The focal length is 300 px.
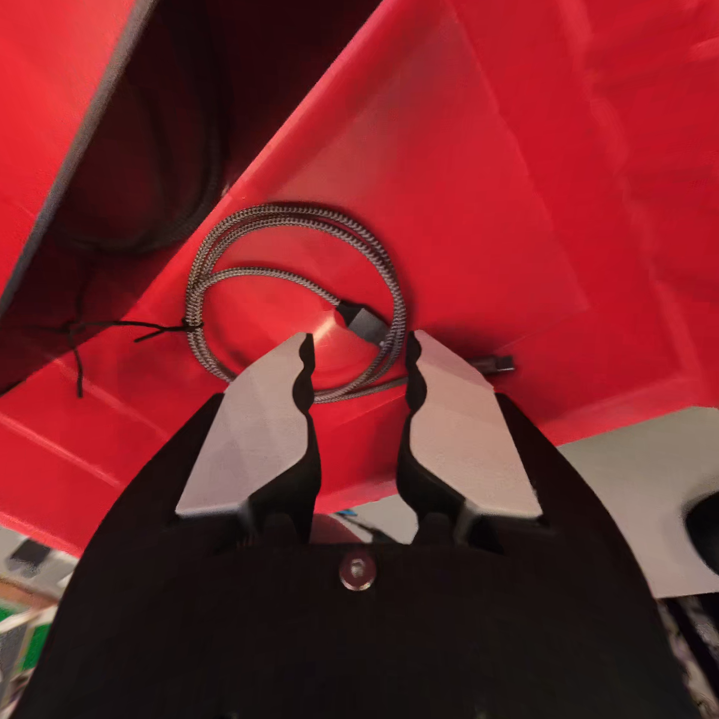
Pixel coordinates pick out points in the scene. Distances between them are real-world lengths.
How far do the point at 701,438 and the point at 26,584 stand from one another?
4.749ft

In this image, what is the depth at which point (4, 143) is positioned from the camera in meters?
0.128

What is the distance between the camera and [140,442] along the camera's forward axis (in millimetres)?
140

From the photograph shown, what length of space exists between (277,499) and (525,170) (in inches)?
5.21

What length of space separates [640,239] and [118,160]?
12.3cm

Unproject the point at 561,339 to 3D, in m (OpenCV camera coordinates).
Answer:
(0.090, -0.009, 0.134)

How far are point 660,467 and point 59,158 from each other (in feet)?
1.148

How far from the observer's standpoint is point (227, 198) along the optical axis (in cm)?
12.6

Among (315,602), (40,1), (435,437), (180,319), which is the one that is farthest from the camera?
(180,319)

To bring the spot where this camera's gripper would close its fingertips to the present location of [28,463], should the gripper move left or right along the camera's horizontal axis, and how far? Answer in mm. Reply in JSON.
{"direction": "left", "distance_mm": 123}

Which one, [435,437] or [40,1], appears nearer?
[435,437]

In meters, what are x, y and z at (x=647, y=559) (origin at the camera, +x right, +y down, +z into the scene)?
(0.229, 0.159, 0.240)

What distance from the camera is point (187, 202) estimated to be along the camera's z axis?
107mm

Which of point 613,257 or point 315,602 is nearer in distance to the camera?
point 315,602

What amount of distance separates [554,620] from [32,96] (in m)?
0.220

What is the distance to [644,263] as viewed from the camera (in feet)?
0.266

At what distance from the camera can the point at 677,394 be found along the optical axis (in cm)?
9.5

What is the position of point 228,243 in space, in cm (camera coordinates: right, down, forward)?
(-5.9, -5.2, 13.5)

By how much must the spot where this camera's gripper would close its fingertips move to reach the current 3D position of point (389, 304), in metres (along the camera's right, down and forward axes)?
(0.014, -0.016, 0.003)

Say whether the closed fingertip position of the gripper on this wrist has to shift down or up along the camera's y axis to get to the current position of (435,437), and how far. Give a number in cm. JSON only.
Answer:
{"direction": "down", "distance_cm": 3.1}

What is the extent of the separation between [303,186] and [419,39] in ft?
0.190

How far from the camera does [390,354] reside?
152 millimetres

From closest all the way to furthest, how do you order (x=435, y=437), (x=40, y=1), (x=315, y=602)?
1. (x=315, y=602)
2. (x=435, y=437)
3. (x=40, y=1)

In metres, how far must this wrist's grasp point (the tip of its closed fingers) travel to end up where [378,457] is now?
0.065

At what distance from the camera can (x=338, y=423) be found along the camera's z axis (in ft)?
0.653

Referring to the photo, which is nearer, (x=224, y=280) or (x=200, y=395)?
(x=224, y=280)

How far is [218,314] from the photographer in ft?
0.528
